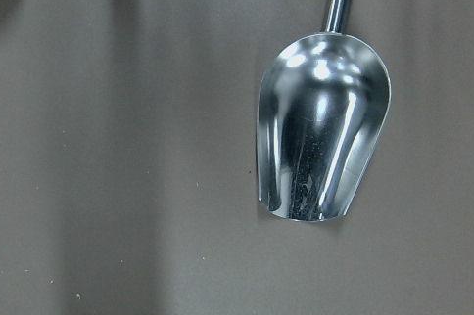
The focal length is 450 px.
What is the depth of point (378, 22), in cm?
37.3
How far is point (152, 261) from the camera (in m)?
0.386
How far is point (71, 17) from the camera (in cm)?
39.3
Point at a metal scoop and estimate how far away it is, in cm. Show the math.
Pixel: (324, 88)
Opposite edges: (272, 65), (388, 105)
Span in the image = sqrt((388 - 272)^2 + (105 - 65)^2) = 123 px
Actual span: about 9.0 cm
Distance from the camera = focal length * actual span / span in the image = 450 * 9.0 / 123 = 32.9 cm
